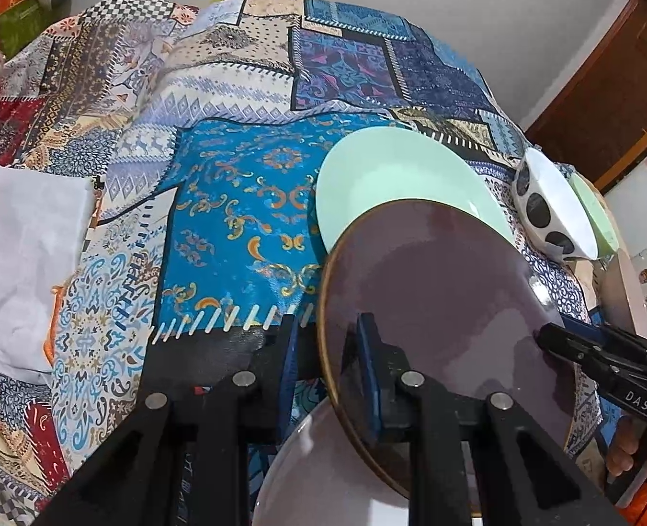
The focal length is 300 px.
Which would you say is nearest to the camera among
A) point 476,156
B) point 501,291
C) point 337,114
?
point 501,291

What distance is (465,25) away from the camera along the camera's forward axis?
1.07 meters

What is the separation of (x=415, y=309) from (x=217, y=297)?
10.6 cm

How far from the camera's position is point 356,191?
0.20 m

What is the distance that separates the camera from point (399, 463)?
3.59 inches

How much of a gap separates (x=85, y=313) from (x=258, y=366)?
180 mm

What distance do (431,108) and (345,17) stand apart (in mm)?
305

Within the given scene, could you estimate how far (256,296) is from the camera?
0.15 m

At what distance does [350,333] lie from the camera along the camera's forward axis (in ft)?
0.41

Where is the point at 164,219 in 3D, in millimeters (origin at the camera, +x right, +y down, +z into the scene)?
(-123, -32, 203)

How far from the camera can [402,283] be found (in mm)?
154

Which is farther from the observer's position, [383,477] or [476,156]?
[476,156]

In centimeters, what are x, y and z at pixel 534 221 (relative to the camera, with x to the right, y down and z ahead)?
(20.4, -3.8, 22.9)

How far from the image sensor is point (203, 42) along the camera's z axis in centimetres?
35.9

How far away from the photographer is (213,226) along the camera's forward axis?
6.95 inches

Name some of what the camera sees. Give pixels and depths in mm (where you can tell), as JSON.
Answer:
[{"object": "dark brown plate", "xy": [434, 303], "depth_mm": 158}, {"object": "mint green plate", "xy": [396, 179], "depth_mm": 223}, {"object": "folded white cloth", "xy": [3, 251]}, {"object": "wooden door", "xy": [626, 83]}, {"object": "patchwork cloth", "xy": [243, 208], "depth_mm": 179}, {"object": "white plate", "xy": [324, 490], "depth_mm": 102}]

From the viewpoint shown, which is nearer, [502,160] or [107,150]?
[502,160]

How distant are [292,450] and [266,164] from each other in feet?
0.60
